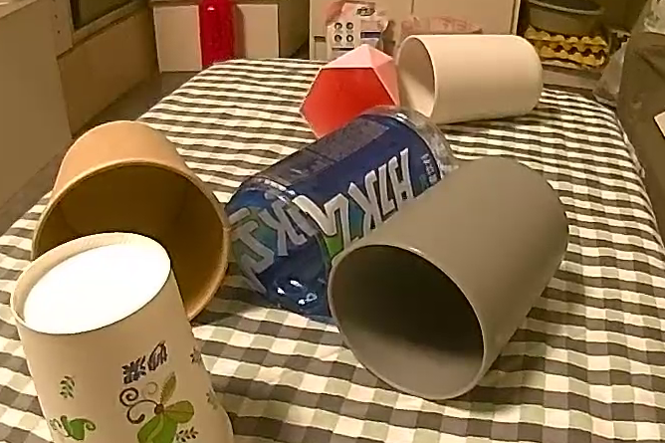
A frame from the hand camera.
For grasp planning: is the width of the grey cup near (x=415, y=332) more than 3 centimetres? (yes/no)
yes
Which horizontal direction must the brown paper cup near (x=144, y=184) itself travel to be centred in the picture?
right
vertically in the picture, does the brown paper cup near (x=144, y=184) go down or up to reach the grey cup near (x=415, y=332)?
down
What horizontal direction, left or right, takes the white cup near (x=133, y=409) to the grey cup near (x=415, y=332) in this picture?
right
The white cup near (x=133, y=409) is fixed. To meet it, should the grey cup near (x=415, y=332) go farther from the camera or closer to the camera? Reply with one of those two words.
closer
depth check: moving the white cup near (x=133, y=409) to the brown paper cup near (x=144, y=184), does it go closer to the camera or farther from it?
farther
